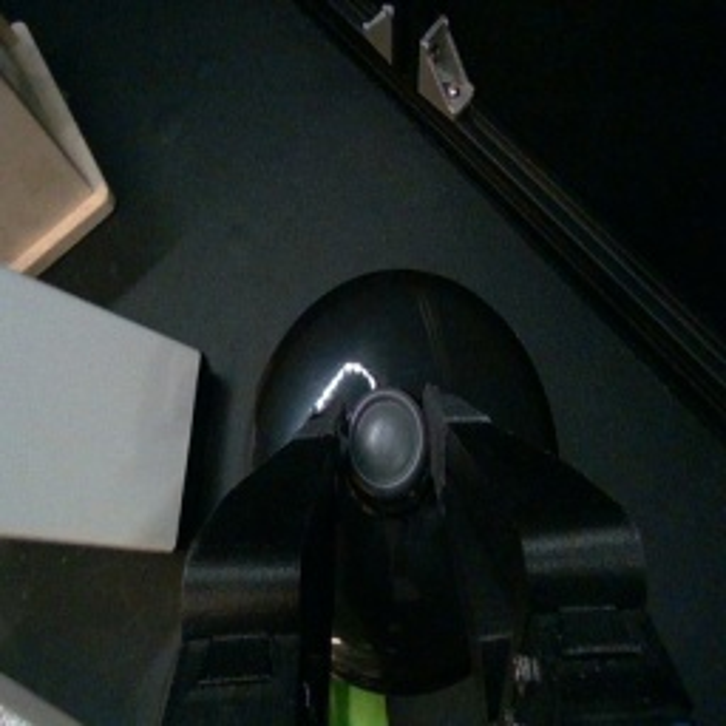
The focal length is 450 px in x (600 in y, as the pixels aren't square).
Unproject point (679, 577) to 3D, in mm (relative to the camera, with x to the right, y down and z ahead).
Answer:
(145, 73, 202)

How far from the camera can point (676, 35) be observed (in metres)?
0.164

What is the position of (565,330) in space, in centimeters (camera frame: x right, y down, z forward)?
(11.1, -1.4, 24.1)

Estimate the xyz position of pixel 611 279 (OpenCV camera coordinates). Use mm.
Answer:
(129, -33, 230)

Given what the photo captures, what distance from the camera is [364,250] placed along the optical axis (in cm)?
26.7

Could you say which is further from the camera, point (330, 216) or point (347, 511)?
point (330, 216)

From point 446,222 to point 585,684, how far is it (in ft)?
0.743

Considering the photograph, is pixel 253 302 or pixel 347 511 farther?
pixel 253 302

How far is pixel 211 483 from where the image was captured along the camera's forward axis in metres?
0.235

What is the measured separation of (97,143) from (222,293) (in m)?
0.144

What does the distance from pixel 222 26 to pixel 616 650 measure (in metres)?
0.383

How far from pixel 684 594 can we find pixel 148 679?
0.823 ft

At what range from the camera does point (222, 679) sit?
0.221ft

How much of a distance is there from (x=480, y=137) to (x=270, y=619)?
242 mm

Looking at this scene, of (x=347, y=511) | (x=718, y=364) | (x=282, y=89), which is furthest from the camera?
(x=282, y=89)

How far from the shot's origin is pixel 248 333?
0.260 meters

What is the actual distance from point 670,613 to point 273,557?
207 millimetres

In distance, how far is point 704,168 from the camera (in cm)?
18.1

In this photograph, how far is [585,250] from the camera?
0.234 m

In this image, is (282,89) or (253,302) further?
(282,89)

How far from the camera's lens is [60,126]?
283mm

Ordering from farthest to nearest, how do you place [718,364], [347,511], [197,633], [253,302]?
[253,302]
[718,364]
[347,511]
[197,633]

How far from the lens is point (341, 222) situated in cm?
27.5
